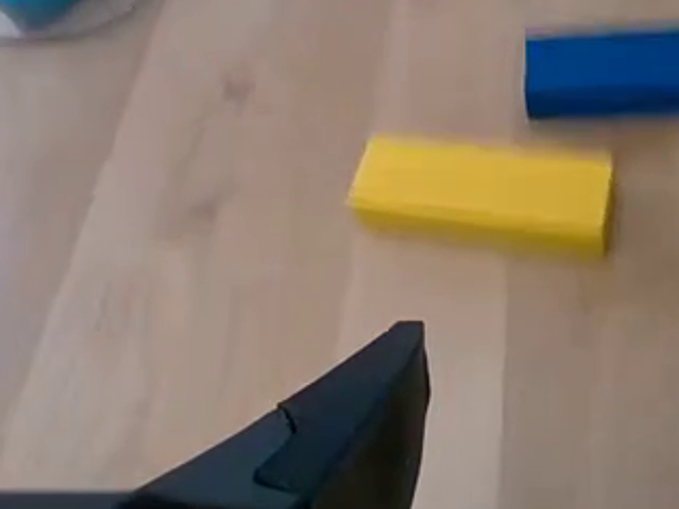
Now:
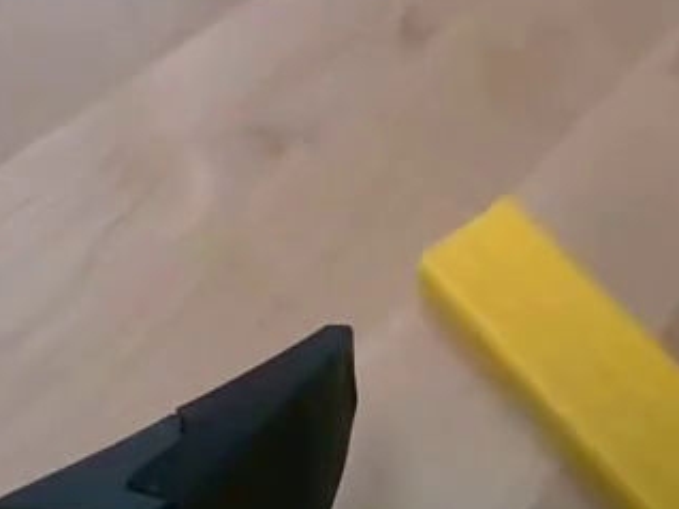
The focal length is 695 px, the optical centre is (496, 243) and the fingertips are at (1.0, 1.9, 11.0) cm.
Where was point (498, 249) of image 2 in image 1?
[389, 161]
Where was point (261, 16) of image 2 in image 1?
[130, 146]
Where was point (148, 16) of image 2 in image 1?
[45, 198]
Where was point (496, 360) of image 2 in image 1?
[443, 225]
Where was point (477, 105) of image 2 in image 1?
[314, 103]
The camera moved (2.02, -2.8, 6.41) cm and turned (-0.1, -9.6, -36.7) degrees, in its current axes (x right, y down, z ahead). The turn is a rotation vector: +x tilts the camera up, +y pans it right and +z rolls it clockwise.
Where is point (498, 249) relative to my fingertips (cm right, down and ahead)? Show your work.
In image 1: (389, 161)
Lens distortion: small
Corrected for the turn = (389, 161) rotated by (0.1, 9.6, 36.7) degrees = (569, 149)
Shift in y = 149 - 249 = -100 px
Pixels from centre = 149 - 243 = -94 px
Depth = (focal length * move down - pixels from centre * move ahead) / shift = (695 * (-2.8) - (-94) * 6.41) / (-100) = (-1946 - (-602.54)) / (-100) = -1343.46 / (-100) = 13.4 cm
Right of the camera = (x - centre x) * depth / focal length = (498 - 496) * 13.4 / 695 = 0.0 cm
Down from the camera = (y - centre y) * depth / focal length = (249 - 243) * 13.4 / 695 = 0.1 cm
Offset = (right, down, depth) - fingertips = (0.0, 0.1, 13.4) - (1.0, 1.9, 11.0) = (-1.0, -1.8, 2.4) cm
Between the fingers? no
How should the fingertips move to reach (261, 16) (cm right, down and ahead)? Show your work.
In image 1: (130, 146)
Lens distortion: small
Corrected for the turn = (130, 146) rotated by (0.1, 9.6, 36.7) degrees = (381, -3)
Shift in x = 381 - 261 = 120 px
Pixels from centre = 381 - 496 = -115 px
Depth = (focal length * move right - pixels from centre * move ahead) / shift = (695 * 2.02 - (-115) * 6.41) / 120 = (1403.9 - (-737.15)) / 120 = 2141.05 / 120 = 17.8 cm
Right of the camera = (x - centre x) * depth / focal length = (261 - 496) * 17.8 / 695 = -6.0 cm
Down from the camera = (y - centre y) * depth / focal length = (16 - 243) * 17.8 / 695 = -5.8 cm
Offset = (right, down, depth) - fingertips = (-6.0, -5.8, 17.8) - (1.0, 1.9, 11.0) = (-7.0, -7.7, 6.8) cm
Between the fingers? no
